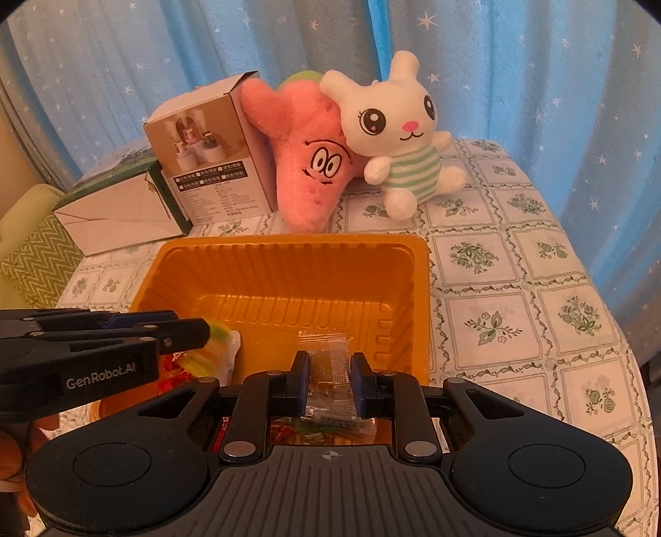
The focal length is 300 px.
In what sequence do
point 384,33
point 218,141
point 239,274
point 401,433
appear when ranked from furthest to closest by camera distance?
point 384,33, point 218,141, point 239,274, point 401,433

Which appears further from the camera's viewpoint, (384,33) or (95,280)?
(95,280)

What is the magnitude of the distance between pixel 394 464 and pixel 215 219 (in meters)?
0.44

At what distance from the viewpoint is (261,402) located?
0.247 feet

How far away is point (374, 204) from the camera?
39.1 cm

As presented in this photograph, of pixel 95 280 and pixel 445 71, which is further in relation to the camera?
pixel 95 280

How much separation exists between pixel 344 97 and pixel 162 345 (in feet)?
1.00

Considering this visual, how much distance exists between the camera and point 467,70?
1.229ft

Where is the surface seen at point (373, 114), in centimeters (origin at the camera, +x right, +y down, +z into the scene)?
(4.6, -18.0, 28.8)

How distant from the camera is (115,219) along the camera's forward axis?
40.6 cm

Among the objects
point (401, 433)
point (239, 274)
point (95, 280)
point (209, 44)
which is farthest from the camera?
point (209, 44)

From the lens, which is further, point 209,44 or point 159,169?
point 209,44

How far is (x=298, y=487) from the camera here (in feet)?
0.15

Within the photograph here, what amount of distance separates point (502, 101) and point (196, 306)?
60.7 cm

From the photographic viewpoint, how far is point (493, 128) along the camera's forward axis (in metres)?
0.48

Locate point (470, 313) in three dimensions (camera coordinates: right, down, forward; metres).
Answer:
(0.133, 0.026, 0.270)

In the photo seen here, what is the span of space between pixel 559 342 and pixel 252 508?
0.29m

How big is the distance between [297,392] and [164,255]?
0.28 meters

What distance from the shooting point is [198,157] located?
35.1cm

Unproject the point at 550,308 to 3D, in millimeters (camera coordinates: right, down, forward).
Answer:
(219, 23, 250)

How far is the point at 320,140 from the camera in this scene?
0.34 metres

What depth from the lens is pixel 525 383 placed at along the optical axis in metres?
0.22

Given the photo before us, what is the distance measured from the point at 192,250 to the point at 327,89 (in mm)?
234
